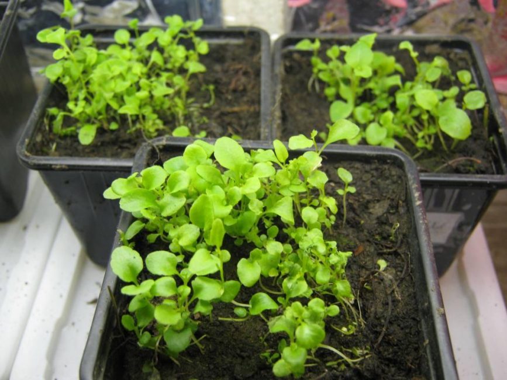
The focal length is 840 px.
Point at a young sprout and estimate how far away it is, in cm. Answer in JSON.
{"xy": [345, 190], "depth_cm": 24.2}
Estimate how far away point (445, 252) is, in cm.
30.0
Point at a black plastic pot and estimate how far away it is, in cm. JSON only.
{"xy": [102, 172], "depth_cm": 27.2}
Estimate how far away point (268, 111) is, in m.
0.287
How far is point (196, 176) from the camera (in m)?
0.222
